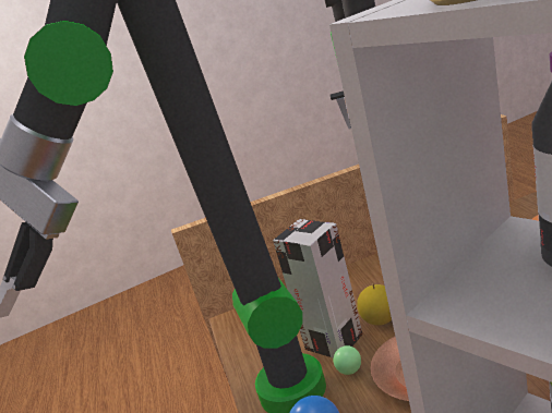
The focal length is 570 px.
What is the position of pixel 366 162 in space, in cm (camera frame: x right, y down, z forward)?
(6.8, -3.3, 42.6)

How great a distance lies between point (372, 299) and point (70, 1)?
0.576m

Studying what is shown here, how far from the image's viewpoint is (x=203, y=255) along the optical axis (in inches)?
43.22

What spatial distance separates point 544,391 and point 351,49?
1.738 ft

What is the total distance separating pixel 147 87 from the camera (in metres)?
2.738

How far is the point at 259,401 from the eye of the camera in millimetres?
808

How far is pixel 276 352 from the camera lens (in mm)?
742

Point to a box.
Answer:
(319, 284)

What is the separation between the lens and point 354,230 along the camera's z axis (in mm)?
1169

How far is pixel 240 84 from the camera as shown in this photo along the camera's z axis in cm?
291.3

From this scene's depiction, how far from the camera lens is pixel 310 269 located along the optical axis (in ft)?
2.573

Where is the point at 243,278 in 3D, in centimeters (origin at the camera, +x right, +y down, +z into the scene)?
(-3.9, 8.8, 69.7)

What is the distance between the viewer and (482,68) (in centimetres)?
49.9
